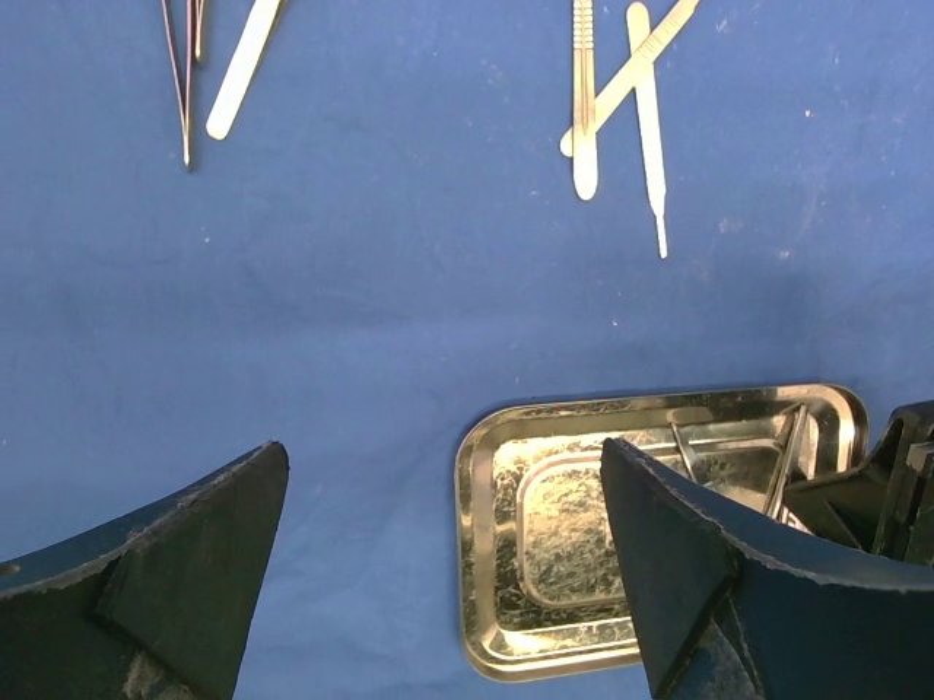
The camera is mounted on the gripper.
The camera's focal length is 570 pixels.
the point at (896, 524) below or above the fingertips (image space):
below
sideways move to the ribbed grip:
right by 0.061 meters
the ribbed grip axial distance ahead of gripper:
0.218 meters
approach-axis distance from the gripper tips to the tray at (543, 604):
0.030 meters
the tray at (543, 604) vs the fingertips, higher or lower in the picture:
lower
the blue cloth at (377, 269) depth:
0.279 meters
